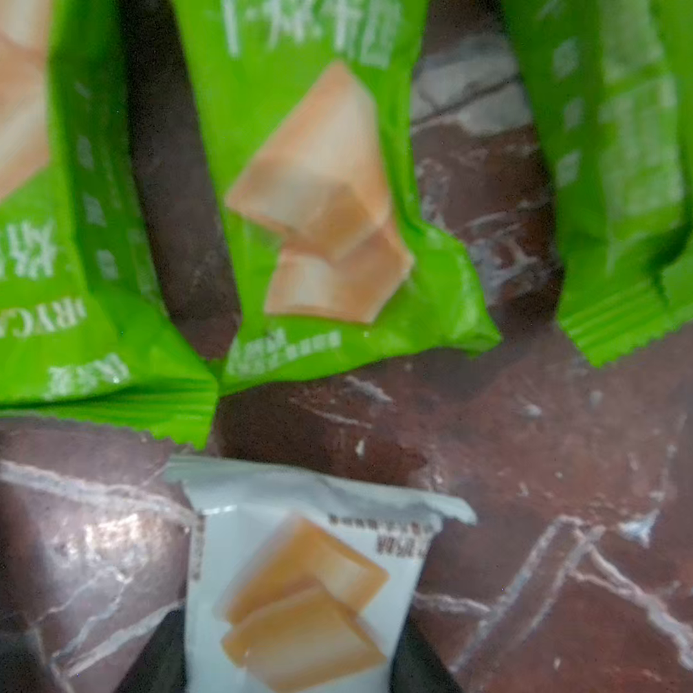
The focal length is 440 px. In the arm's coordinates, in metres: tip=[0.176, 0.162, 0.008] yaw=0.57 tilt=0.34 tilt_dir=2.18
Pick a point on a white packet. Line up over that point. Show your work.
White packet: pixel (308, 548)
Going straight down, the gripper lands at: (285, 631)
Offset right in the image ≈ 0.004 m
Offset up in the image ≈ 0.026 m
Image right, in the arm's axes = (cos(yaw), sin(yaw)) = (cos(0.57), sin(0.57)) = (0.842, 0.540)
Image up, in the arm's axes = (-sin(yaw), cos(yaw)) = (-0.540, 0.842)
Move = offset right · image right + offset up · image up = 0.004 · (0.842, 0.540) + 0.026 · (-0.540, 0.842) = (-0.011, 0.024) m
Target = tip + move = (0.176, 0.162) + (-0.011, 0.024) = (0.165, 0.186) m
Length of the move = √((-0.011)² + 0.024²) = 0.026 m
Lined up before moving (within 0.02 m)? 0.026 ≥ 0.02, so no
